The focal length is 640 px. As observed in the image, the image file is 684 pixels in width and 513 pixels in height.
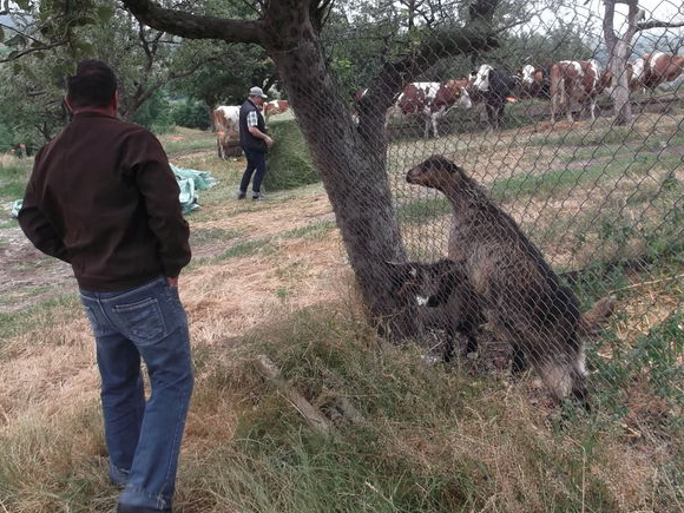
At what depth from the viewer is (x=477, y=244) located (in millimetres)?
4165

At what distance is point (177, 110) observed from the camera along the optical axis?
51431mm

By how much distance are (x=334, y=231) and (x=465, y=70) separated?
5.17 meters

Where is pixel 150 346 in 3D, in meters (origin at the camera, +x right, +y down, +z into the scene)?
(-0.83, 0.39, 2.79)

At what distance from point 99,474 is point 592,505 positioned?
235 centimetres

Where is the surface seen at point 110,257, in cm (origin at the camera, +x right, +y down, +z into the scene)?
(-97, 0, 269)

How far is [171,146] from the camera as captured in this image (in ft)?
92.8

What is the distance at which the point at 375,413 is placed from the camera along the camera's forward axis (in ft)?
11.2

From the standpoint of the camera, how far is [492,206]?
4.13 meters

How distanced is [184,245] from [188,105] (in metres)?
50.0

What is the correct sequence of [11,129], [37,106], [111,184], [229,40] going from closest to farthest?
1. [111,184]
2. [229,40]
3. [37,106]
4. [11,129]

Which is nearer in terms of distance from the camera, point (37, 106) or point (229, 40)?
point (229, 40)

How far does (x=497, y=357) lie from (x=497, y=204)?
3.47 feet

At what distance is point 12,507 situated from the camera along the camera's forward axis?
10.1 ft

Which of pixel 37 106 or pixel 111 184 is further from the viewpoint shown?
pixel 37 106

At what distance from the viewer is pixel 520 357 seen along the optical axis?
3812mm

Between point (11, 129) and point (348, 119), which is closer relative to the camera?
point (348, 119)

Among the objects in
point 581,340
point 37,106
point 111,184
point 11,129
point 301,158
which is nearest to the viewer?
point 111,184

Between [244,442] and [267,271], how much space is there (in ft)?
13.0

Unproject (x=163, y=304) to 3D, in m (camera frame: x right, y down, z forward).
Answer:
(-0.78, 0.21, 2.80)

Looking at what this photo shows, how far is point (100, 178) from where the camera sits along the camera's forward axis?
8.64ft

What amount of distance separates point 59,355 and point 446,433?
379 cm

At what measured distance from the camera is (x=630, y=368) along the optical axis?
3076mm
